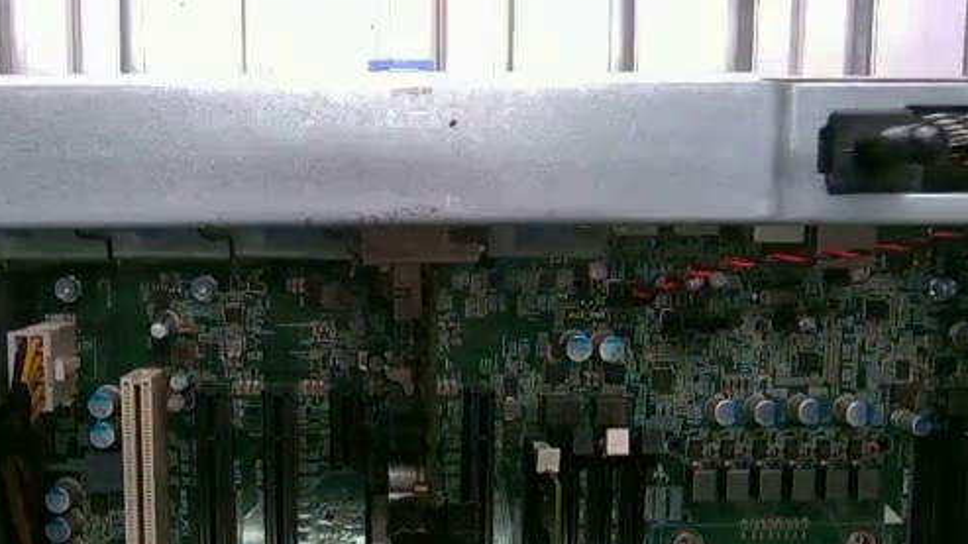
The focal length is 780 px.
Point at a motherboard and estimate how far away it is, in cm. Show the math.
Location: (686, 411)
Endpoints: (50, 453), (914, 453)
Apparent size = 914 − 50 = 864 px
True size ≈ 27.3 cm
Distance from the camera = focal length × true size / apparent size = 780 × 27.3 / 864 = 24.6 cm
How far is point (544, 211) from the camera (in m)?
0.087
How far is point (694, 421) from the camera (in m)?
0.242
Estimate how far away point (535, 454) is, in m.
0.226
